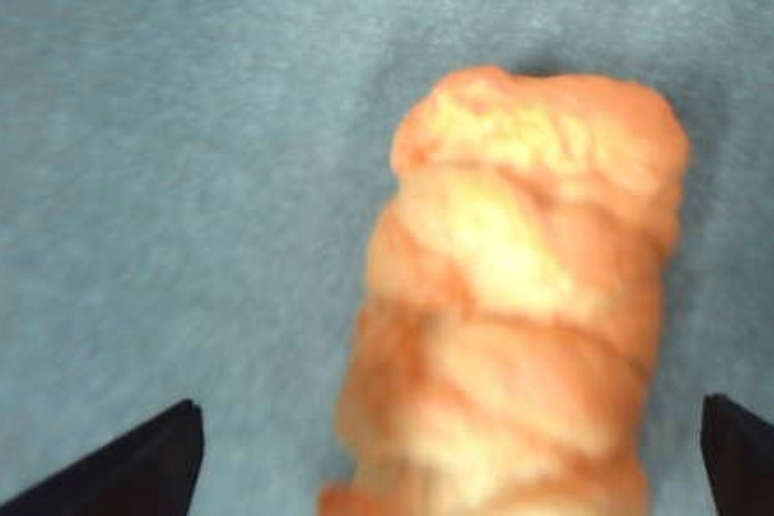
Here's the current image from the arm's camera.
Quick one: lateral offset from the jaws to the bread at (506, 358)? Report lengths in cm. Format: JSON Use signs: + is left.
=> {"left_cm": -0.8}
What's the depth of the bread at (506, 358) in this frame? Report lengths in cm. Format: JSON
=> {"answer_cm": 13.4}
